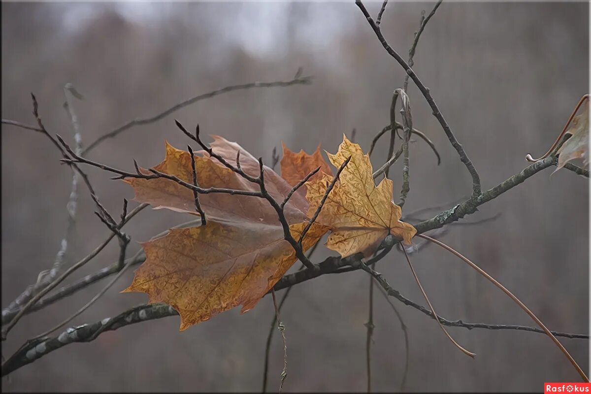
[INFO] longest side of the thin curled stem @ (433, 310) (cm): 8
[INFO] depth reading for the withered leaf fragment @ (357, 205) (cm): 44
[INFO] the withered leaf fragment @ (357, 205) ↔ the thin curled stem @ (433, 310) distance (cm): 8
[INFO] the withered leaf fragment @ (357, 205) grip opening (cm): 7
